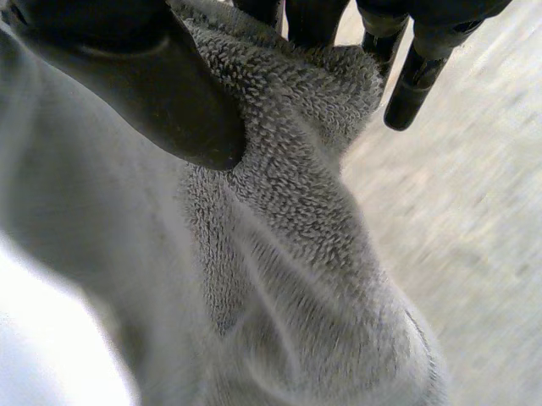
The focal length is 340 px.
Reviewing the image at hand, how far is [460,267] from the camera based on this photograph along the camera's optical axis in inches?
20.71

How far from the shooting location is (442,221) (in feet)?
1.82

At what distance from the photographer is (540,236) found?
502 mm

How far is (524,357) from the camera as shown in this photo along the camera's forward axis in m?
0.46

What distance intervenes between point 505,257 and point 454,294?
0.10 meters

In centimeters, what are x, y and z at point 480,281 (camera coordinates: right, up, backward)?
(32.9, -12.6, -51.1)

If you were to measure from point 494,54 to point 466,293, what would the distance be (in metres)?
0.43

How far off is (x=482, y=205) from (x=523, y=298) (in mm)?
148

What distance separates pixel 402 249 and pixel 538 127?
300 mm

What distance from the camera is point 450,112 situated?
1.973ft

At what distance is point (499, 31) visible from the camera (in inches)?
23.99

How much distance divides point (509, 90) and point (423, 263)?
341 mm

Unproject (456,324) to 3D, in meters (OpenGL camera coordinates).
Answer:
(0.288, -0.190, -0.505)

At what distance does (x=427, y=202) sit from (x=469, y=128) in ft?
0.50

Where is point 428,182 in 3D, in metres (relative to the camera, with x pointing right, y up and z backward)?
(0.280, 0.031, -0.579)

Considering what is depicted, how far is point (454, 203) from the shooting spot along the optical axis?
0.56m

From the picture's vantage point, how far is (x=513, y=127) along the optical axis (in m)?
0.56

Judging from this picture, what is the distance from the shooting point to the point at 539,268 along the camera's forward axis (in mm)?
490
